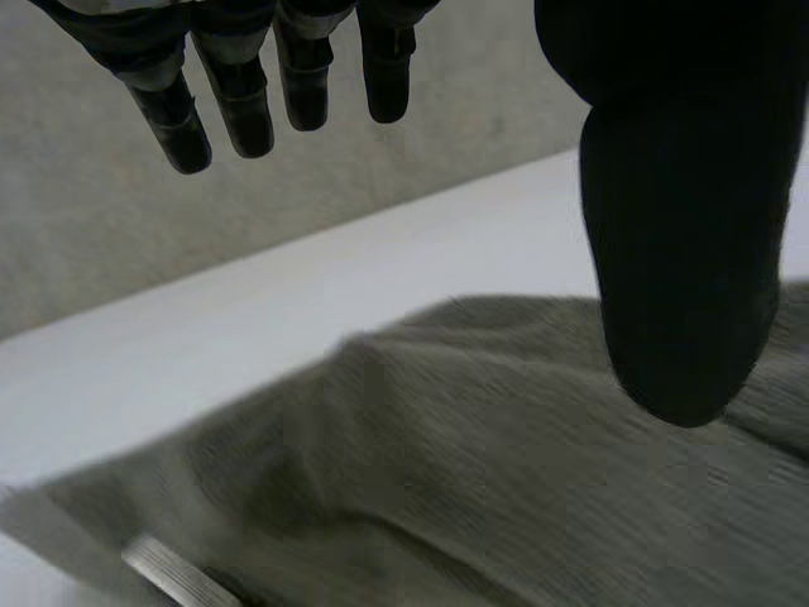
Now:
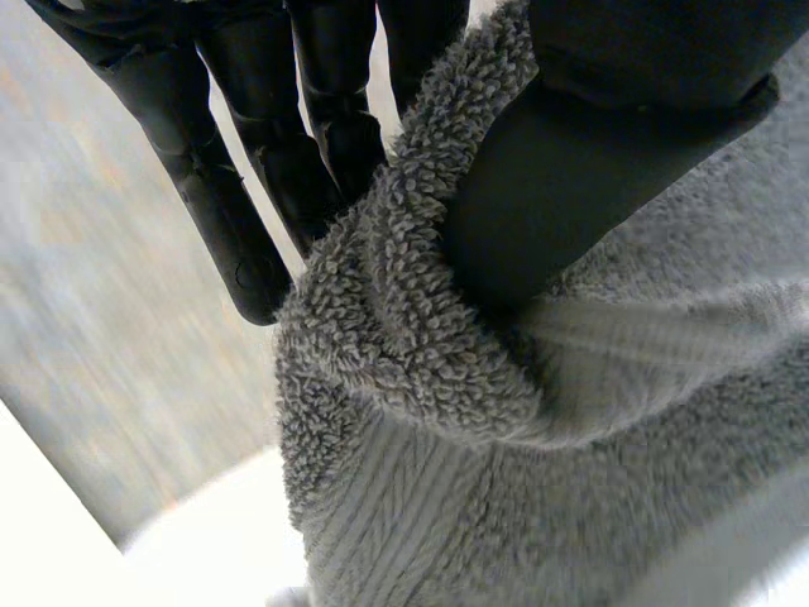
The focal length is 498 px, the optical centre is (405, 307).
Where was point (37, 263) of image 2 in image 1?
out of view
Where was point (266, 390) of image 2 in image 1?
[167, 216]
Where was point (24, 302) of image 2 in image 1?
out of view
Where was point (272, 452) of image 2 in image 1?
[164, 286]
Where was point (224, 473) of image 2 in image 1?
[104, 298]
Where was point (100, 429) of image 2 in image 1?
out of view
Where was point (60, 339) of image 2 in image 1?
out of view
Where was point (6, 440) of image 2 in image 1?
out of view
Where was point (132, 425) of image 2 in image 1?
out of view
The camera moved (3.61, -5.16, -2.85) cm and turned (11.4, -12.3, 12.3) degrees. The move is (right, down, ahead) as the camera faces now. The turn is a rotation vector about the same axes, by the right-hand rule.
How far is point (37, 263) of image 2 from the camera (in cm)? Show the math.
Match in image 1: out of view, so can't triangulate
Depth by eye: about 63.4 cm
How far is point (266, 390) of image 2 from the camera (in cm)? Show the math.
Match in image 1: (167, 216)
Lens distortion: small
With the camera's turn undone = (167, 216) rotated by (-11.4, 12.3, -12.3) degrees = (286, 356)
Disparity in y = 356 - 390 = -34 px
Pixels from centre = 356 - 307 = 49 px
Depth = (focal length * move down - pixels from centre * move ahead) / disparity = (498 * (-5.16) - 49 * (-2.85)) / (-34) = (-2569.68 - (-139.65)) / (-34) = -2430.03 / (-34) = 71.5 cm
